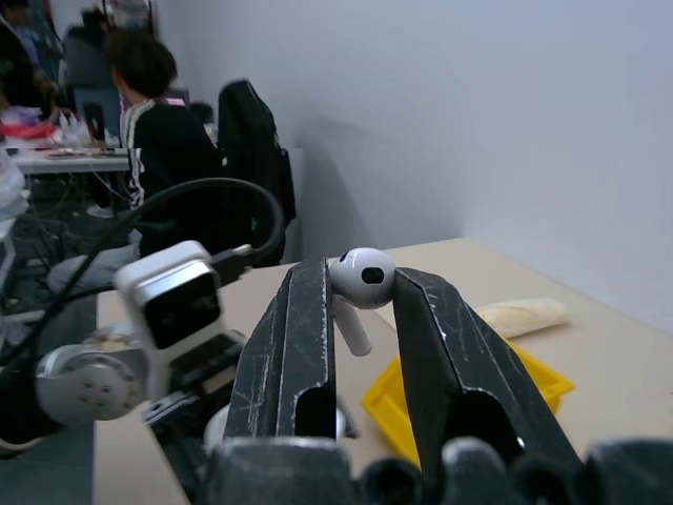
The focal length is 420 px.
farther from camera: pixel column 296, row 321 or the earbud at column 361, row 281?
The earbud at column 361, row 281.
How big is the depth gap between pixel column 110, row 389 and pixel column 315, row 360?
Roughly 21.8cm.
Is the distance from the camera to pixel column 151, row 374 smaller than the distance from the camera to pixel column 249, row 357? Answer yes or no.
No.
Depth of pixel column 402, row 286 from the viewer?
Roughly 9.2cm.
